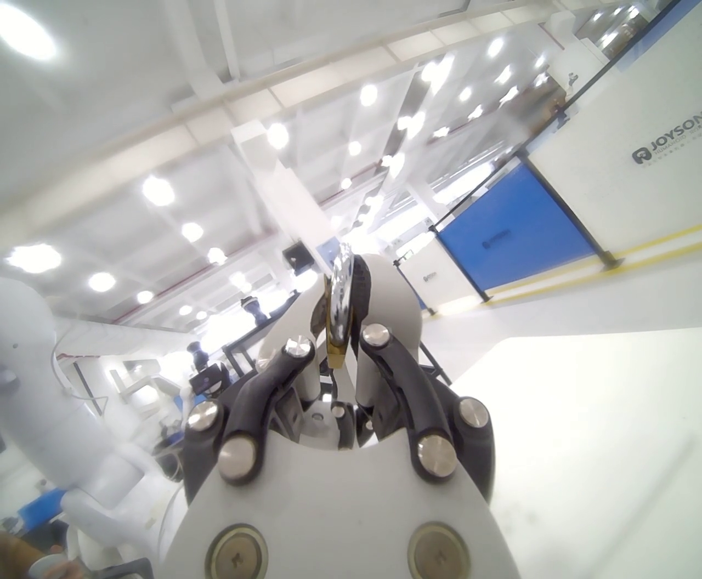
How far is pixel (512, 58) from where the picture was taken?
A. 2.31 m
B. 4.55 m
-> B. 4.55 m
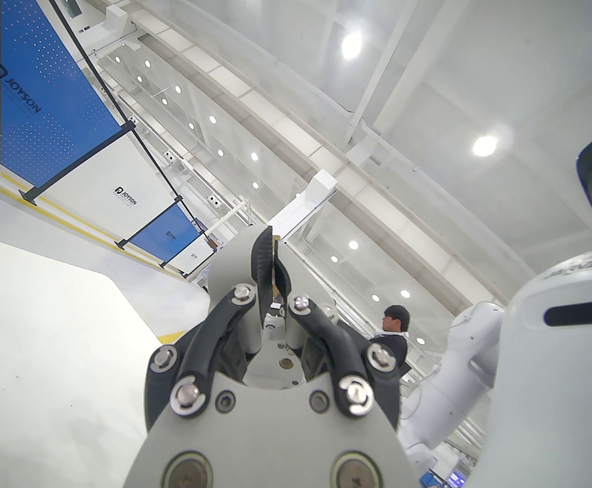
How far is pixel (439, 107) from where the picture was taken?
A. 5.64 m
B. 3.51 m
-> B. 3.51 m
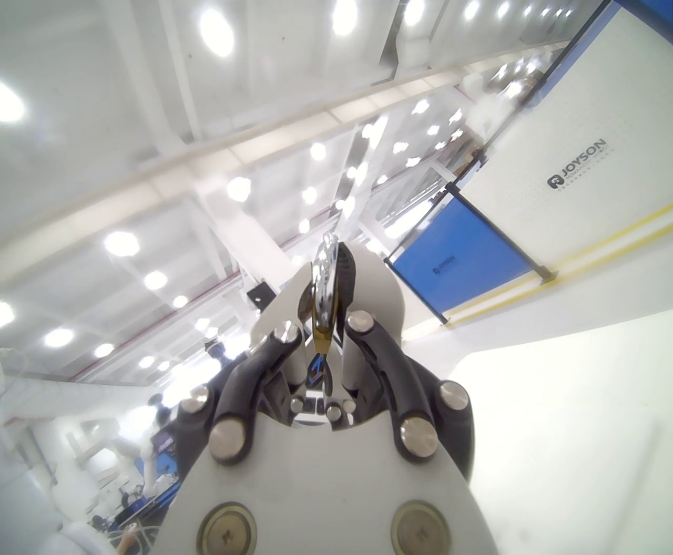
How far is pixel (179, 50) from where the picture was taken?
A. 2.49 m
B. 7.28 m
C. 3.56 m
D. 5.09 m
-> A. 2.49 m
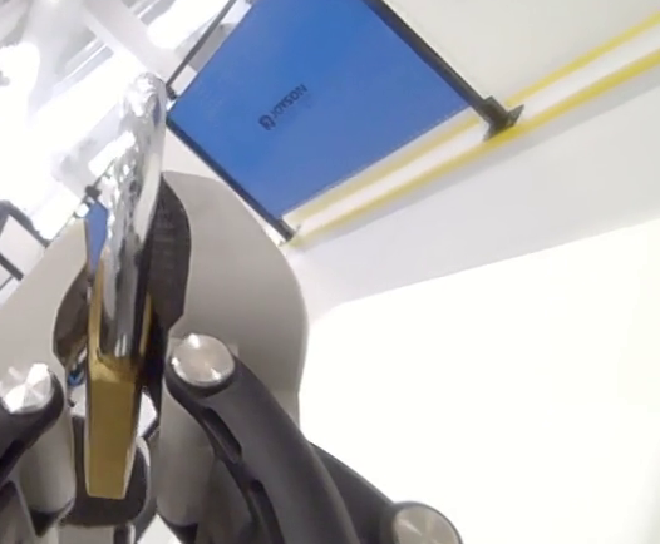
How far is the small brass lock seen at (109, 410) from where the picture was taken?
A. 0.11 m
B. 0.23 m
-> A. 0.11 m
